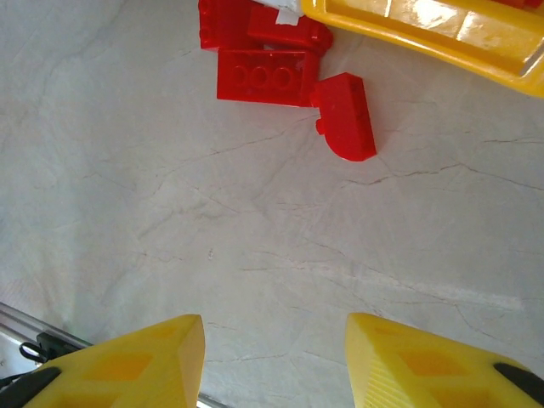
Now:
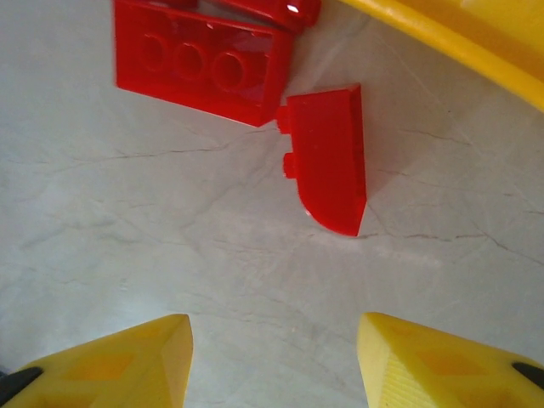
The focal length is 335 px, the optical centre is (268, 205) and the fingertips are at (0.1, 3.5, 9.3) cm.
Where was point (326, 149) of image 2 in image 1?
[339, 109]
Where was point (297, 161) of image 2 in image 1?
[322, 120]
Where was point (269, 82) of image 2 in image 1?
[305, 79]
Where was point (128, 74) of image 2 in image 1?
[224, 90]
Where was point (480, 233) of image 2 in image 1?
[456, 163]
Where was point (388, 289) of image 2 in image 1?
[401, 220]
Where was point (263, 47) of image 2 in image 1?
[301, 62]
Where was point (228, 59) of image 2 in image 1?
[281, 71]
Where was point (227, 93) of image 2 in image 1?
[281, 91]
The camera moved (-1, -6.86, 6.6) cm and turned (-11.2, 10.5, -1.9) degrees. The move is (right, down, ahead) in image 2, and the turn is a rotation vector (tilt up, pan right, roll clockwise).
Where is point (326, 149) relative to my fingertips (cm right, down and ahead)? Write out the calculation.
Same point in image 1: (339, 109)
Lens distortion: small
Without the rotation = (339, 109) rotated by (11.2, -10.5, 1.9) degrees = (284, 38)
Shift in y = 38 - 149 = -111 px
Pixels from centre = 38 - 205 = -167 px
Depth = (focal length · move down - pixels from centre · move ahead) / shift = (335 · (-6.86) - (-167) · 6.6) / (-111) = (-2298.1 - (-1102.2)) / (-111) = -1195.9 / (-111) = 10.8 cm
Right of the camera = (x - centre x) · depth / focal length = (326 - 268) · 10.8 / 335 = 1.9 cm
Down from the camera = (y - centre y) · depth / focal length = (149 - 205) · 10.8 / 335 = -1.8 cm
Offset = (right, down, depth) - fingertips = (1.9, -1.8, 10.8) - (0.1, 3.5, 9.3) = (1.8, -5.3, 1.5) cm
Between the fingers? no
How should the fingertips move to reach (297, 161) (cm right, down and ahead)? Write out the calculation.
Same point in image 1: (322, 120)
Lens distortion: small
Without the rotation = (322, 120) rotated by (11.2, -10.5, 1.9) degrees = (266, 48)
Shift in y = 48 - 161 = -113 px
Pixels from centre = 48 - 205 = -157 px
Depth = (focal length · move down - pixels from centre · move ahead) / shift = (335 · (-6.86) - (-157) · 6.6) / (-113) = (-2298.1 - (-1036.2)) / (-113) = -1261.9 / (-113) = 11.2 cm
Right of the camera = (x - centre x) · depth / focal length = (297 - 268) · 11.2 / 335 = 1.0 cm
Down from the camera = (y - centre y) · depth / focal length = (161 - 205) · 11.2 / 335 = -1.5 cm
Offset = (right, down, depth) - fingertips = (1.0, -1.5, 11.2) - (0.1, 3.5, 9.3) = (0.9, -5.0, 1.9) cm
Between the fingers? no
